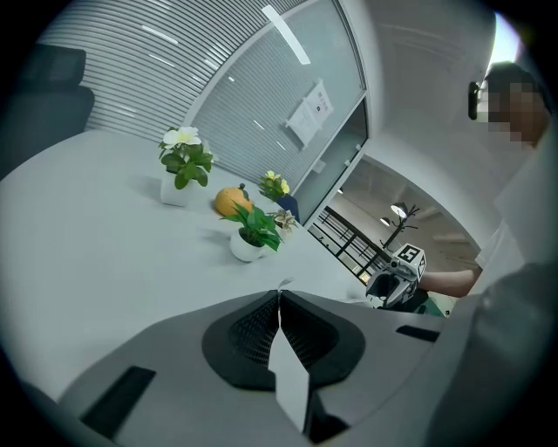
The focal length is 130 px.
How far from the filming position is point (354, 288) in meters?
0.422

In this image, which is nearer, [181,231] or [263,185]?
[181,231]

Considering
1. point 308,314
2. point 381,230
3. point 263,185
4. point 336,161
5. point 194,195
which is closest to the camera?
point 308,314

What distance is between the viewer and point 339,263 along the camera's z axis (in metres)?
0.570

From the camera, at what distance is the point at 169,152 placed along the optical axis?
0.539ft

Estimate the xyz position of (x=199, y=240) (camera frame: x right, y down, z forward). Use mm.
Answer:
(-134, 25, 204)

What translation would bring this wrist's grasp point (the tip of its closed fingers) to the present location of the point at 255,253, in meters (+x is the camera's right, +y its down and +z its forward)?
(-0.047, -0.007, 0.105)

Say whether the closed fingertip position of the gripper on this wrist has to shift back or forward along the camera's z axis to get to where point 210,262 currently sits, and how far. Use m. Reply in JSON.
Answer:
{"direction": "forward", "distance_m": 0.073}

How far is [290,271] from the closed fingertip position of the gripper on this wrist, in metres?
0.194

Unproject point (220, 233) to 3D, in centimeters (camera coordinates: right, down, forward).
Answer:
(-11.9, 1.6, 25.6)

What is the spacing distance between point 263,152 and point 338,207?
2996 millimetres

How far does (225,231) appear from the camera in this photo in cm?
27.1

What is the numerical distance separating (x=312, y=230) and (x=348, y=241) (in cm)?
85.0

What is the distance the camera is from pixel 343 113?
1056mm

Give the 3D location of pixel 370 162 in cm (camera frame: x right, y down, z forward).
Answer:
(170.4, -115.5, 199.8)

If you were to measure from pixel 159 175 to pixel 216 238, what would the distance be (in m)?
0.262

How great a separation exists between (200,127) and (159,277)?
0.761m

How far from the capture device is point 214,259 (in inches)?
7.56

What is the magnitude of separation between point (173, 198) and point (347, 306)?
299 mm

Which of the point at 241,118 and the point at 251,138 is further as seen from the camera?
the point at 251,138

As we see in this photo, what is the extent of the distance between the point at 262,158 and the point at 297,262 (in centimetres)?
84.3

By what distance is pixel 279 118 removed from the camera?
764 millimetres

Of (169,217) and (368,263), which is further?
(368,263)

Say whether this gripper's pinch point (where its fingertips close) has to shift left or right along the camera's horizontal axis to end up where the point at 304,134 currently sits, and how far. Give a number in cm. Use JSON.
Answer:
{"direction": "right", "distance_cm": 21.6}

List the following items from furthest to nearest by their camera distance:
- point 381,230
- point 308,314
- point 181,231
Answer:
1. point 381,230
2. point 181,231
3. point 308,314

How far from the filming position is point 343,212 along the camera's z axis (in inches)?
129.24

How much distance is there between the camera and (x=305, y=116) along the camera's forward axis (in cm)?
85.1
